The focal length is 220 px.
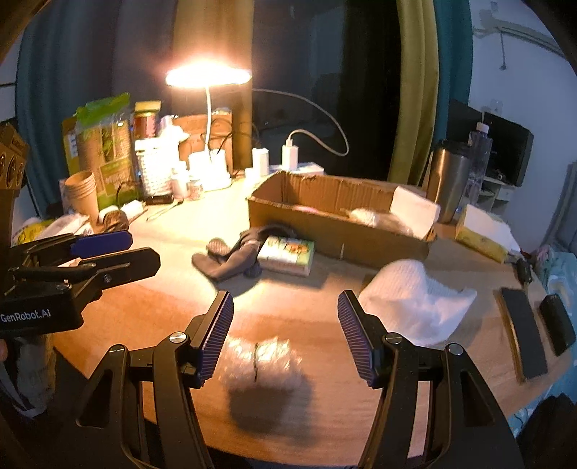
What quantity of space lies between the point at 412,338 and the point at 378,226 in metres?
0.153

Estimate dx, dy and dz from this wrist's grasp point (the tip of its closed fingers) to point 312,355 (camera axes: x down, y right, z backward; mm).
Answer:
(77, 25, -59)

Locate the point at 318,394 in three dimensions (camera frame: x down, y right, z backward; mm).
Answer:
(137, 29, -156)

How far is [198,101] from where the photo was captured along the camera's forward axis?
0.523m

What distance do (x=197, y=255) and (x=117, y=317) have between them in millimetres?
144

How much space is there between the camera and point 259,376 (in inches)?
5.78

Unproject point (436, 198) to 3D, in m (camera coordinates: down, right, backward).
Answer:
(-0.076, 0.306, -0.369)

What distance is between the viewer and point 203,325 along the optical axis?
0.086 metres

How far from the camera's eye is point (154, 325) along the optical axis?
203mm

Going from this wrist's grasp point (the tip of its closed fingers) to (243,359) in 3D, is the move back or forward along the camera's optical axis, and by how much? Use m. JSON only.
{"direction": "forward", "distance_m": 0.025}

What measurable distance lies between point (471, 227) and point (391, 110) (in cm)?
82.8

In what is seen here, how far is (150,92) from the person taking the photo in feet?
1.648

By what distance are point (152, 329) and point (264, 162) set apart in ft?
1.296

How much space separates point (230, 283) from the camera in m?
0.265

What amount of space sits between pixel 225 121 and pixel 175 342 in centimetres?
52.8

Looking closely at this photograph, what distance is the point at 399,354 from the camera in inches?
2.47

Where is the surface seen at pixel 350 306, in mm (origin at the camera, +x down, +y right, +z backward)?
(33, 31, -98)

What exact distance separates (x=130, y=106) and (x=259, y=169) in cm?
35.5

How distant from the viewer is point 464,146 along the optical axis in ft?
0.974

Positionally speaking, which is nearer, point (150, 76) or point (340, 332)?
point (340, 332)

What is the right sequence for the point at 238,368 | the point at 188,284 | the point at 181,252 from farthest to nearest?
the point at 181,252
the point at 188,284
the point at 238,368

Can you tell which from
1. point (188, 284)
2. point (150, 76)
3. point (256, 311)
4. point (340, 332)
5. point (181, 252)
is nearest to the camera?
point (340, 332)

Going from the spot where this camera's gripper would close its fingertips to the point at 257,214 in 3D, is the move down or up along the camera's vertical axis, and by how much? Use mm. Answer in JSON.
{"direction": "up", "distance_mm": 68}

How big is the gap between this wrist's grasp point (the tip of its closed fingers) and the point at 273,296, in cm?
12.6

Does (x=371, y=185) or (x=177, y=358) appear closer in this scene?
(x=177, y=358)

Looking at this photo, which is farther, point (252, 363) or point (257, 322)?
point (257, 322)

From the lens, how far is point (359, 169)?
1008 mm
